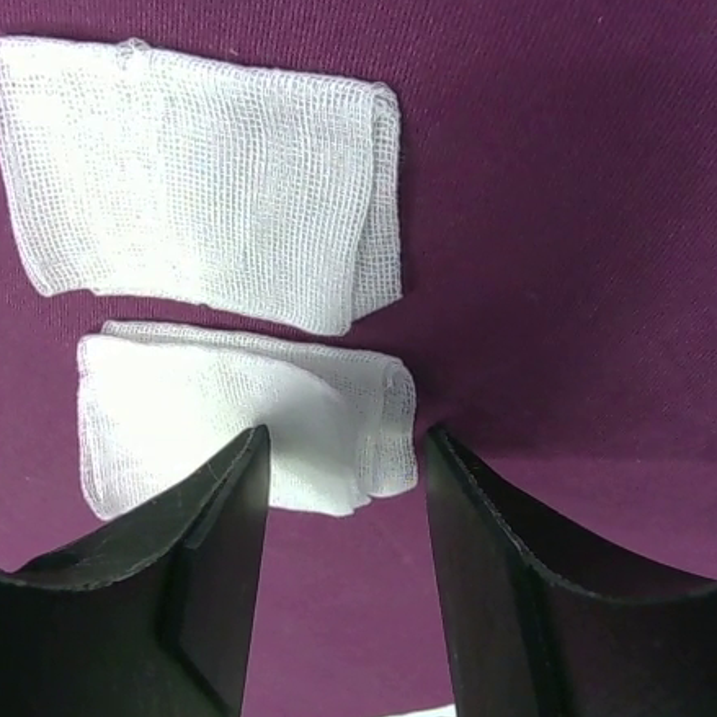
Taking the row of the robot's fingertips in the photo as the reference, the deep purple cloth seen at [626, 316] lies above it.
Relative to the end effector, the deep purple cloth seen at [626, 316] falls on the right.
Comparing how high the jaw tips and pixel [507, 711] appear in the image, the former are higher.
